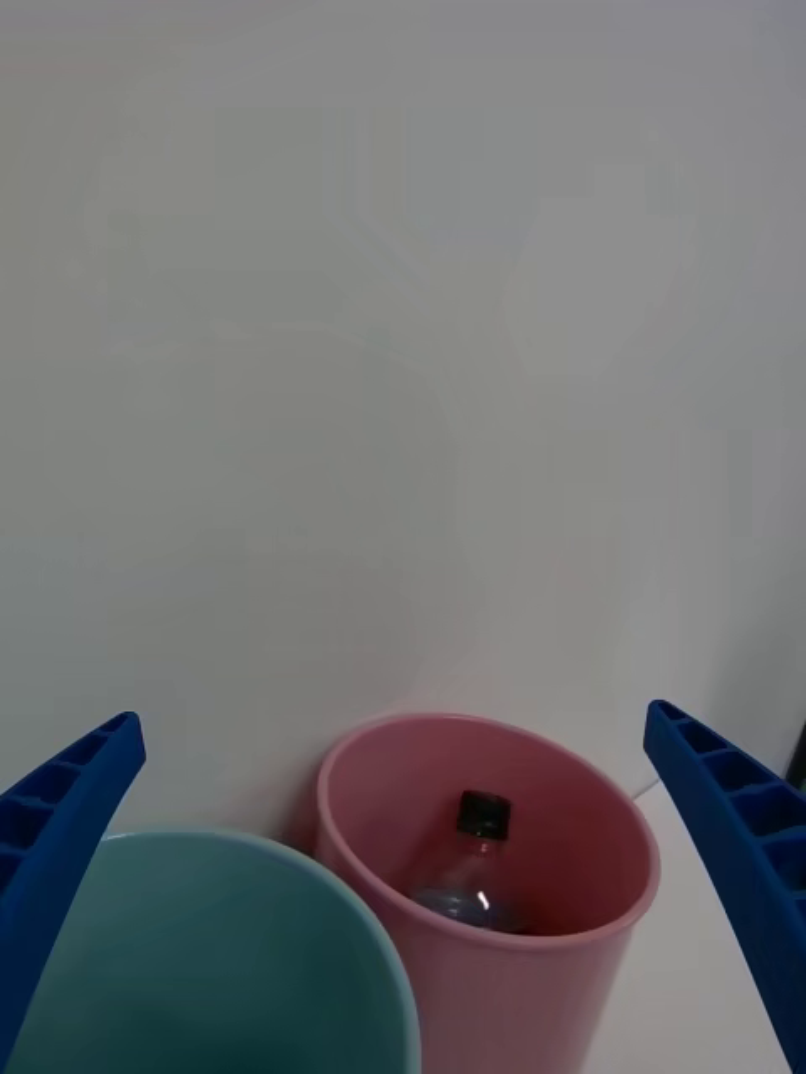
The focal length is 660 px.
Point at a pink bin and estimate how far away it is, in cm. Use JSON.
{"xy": [553, 974], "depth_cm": 25.8}
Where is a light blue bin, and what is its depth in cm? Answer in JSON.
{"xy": [217, 955], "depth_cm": 26.6}
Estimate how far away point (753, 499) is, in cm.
67.3
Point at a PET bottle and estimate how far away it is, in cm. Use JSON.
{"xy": [476, 861], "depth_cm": 40.9}
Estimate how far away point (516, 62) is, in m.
0.305
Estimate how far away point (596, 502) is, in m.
0.471
